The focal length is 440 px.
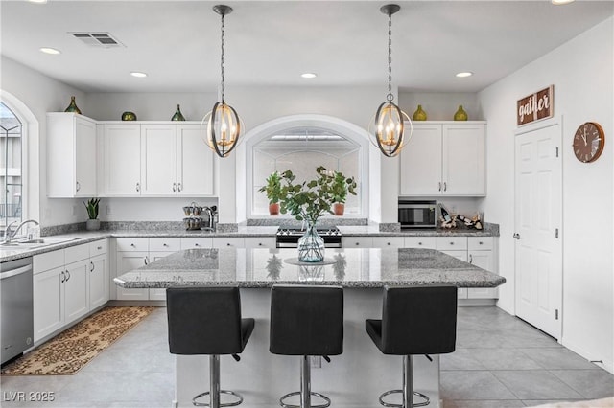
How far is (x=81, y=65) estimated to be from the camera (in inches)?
178

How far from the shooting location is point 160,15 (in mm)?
3242

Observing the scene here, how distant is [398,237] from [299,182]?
1621 mm

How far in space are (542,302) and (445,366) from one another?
1464 mm

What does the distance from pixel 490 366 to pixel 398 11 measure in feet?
9.19

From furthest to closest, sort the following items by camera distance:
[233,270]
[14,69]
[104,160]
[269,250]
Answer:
[104,160] > [14,69] > [269,250] > [233,270]

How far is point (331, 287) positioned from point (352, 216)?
3.91 metres

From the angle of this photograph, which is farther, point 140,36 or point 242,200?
point 242,200

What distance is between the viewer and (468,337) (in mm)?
4199

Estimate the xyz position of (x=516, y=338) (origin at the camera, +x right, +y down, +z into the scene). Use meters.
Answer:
(1.98, 1.27, 4.17)

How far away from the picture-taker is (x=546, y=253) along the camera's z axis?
421cm

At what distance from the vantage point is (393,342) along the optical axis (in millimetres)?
2199

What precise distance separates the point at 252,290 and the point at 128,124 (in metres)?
3.67

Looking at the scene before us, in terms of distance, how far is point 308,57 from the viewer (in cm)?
425

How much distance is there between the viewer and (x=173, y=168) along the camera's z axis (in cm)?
551

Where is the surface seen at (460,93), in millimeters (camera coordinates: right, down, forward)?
(2022, -1455, 5809)

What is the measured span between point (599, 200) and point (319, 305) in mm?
2621

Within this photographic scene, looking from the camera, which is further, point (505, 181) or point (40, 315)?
point (505, 181)

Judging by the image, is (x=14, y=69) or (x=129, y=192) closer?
(x=14, y=69)

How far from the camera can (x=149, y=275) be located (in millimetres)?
2471

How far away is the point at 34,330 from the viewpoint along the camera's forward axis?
374 cm

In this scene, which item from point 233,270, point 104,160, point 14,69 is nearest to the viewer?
point 233,270

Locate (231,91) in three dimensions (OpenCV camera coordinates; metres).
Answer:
(-0.92, -1.38, 5.40)
